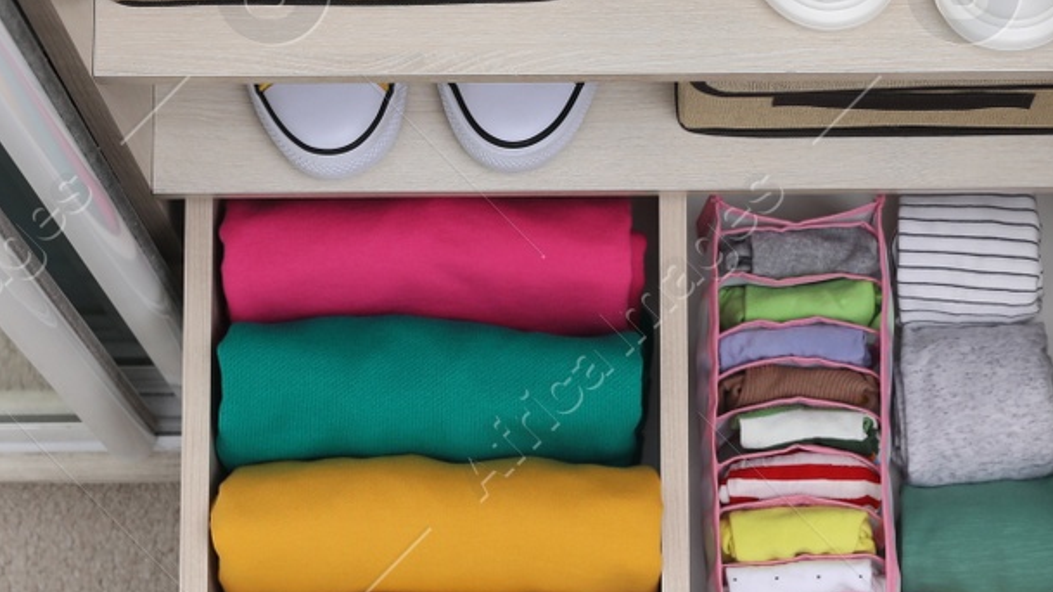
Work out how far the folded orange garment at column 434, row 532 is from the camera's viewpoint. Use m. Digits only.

1.422

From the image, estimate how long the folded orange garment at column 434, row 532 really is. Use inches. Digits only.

11.0

